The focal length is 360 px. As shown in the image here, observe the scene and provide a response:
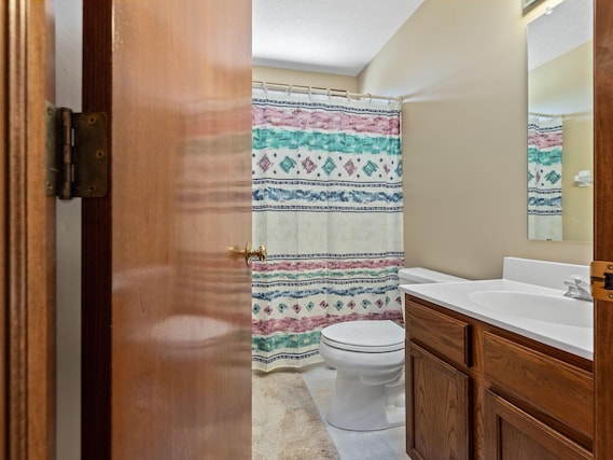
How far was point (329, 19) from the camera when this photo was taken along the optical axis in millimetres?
2480

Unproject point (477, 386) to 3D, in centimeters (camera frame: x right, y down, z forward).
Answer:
(52, 47, 109)

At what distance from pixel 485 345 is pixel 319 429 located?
1082 mm

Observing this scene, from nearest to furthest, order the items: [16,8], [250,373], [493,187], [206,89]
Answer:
1. [16,8]
2. [206,89]
3. [250,373]
4. [493,187]

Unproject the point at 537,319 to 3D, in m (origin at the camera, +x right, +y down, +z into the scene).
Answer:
(0.81, 0.32, 1.27)

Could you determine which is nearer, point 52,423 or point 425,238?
point 52,423

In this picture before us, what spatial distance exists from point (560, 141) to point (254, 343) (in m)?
2.05

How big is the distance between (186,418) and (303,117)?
7.11 feet

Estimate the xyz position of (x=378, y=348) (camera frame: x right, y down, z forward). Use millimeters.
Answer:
(348, 572, 1738)

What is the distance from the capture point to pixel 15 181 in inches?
12.0

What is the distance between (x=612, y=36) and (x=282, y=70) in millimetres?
2937

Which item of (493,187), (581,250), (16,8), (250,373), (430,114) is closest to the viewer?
(16,8)

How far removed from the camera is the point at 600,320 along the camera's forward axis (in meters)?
0.61

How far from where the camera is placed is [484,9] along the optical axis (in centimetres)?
177

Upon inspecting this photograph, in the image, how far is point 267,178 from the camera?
94.8 inches

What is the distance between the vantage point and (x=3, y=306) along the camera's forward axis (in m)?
0.30

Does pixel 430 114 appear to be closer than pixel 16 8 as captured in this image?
No

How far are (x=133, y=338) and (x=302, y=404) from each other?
5.99 ft

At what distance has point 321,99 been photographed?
8.26ft

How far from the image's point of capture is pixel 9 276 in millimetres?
302

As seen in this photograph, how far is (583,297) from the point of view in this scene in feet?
3.86

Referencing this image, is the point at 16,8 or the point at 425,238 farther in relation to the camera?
the point at 425,238

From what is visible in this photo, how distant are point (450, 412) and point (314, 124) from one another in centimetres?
190
